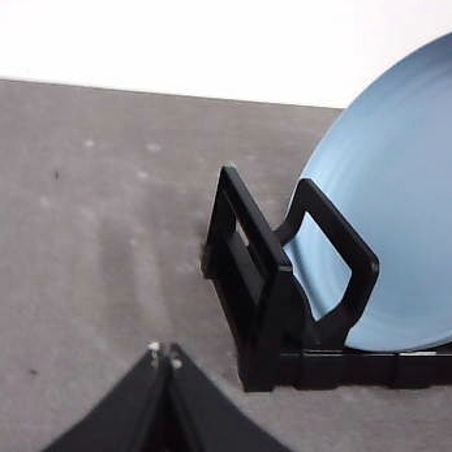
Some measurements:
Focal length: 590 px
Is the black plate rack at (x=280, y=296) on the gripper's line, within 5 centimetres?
Nope
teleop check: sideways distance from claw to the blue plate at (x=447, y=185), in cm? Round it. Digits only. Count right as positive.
+16
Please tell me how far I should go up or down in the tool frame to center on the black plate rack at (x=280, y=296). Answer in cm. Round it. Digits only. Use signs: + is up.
-5
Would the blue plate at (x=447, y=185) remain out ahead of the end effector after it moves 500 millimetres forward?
Nope
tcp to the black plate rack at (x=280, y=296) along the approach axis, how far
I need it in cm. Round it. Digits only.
14
